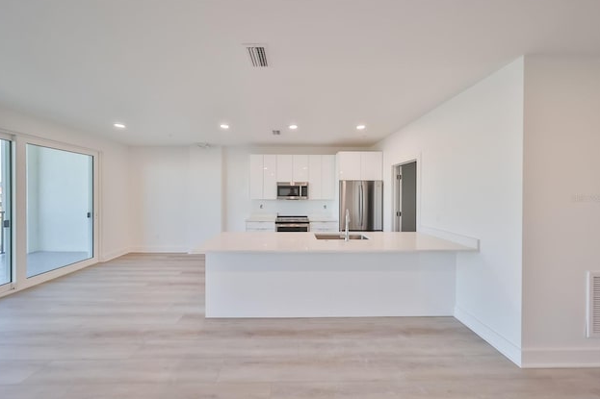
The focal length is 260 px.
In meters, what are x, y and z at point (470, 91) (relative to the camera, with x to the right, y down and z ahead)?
(1.75, -1.11, 2.71)

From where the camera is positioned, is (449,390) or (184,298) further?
(184,298)

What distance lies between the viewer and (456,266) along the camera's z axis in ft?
9.98

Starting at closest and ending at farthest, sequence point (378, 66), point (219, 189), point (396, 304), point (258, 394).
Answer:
point (258, 394), point (378, 66), point (396, 304), point (219, 189)

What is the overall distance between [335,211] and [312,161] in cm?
124

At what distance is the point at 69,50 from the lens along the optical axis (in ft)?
6.54

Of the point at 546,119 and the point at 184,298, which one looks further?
the point at 184,298

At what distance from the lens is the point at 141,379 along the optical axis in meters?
1.98

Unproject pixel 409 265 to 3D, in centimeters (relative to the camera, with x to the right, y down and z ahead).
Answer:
(127, 77, 307)

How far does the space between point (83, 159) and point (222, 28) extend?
5008 mm

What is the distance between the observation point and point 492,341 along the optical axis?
2438mm

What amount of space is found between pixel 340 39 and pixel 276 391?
8.26ft

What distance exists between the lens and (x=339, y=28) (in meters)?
1.71

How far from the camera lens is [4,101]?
10.4 feet

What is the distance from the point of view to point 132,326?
2.75 metres

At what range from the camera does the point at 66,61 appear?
2153mm

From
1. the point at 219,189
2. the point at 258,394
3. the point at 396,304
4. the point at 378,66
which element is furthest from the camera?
the point at 219,189

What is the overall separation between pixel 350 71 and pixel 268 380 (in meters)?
2.60

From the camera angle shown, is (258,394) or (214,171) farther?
(214,171)

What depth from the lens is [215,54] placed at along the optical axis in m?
2.04

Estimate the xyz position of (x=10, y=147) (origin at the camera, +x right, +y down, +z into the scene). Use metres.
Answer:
(-4.09, -0.74, 3.67)

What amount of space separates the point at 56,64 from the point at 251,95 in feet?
5.54

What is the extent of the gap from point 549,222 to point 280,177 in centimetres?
438
